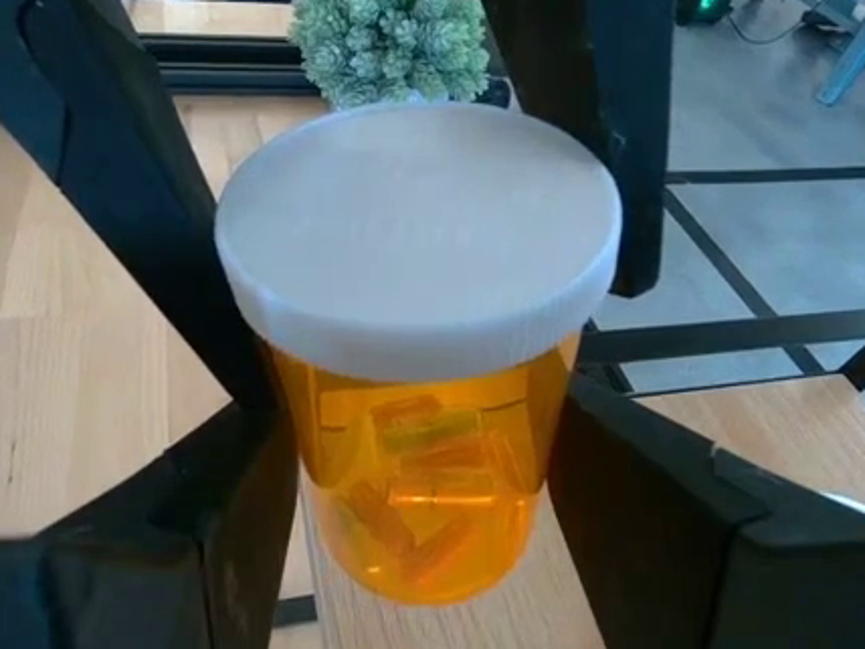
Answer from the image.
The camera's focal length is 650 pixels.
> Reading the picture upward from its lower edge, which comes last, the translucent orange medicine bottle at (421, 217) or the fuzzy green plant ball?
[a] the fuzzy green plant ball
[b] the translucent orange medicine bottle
a
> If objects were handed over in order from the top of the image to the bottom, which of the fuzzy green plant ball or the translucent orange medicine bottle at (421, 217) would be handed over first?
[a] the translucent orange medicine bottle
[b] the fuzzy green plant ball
b
